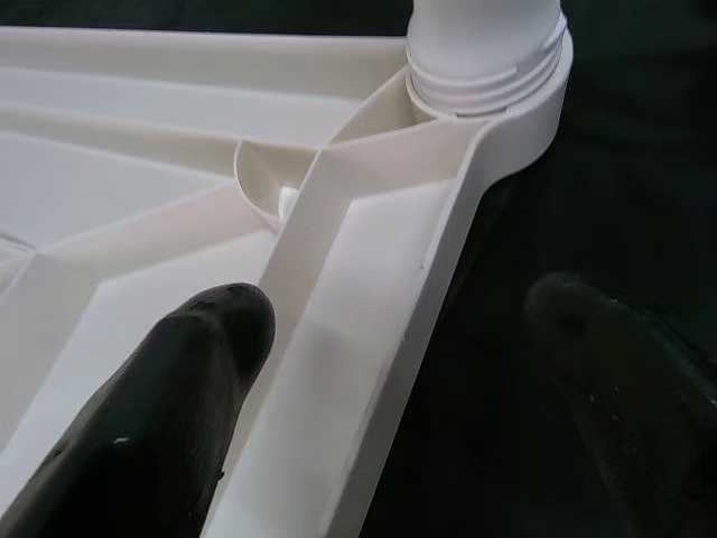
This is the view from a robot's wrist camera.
How much depth separates the spot at pixel (541,200) from the spot at pixel (72,271)?
4cm
how far away is the spot at pixel (212,240) from the camera in this shot
19cm
Which is the more distant of the spot at pixel (317,250) and the spot at pixel (305,404)?
the spot at pixel (317,250)
Give me the depth of the spot at pixel (399,219).
16cm
Quick one: depth of the spot at pixel (474,226)?
17cm
how far is it the spot at pixel (212,240) to the spot at pixel (305,404)
8cm
The spot at pixel (399,219) from the spot at pixel (72,271), distance?
15cm
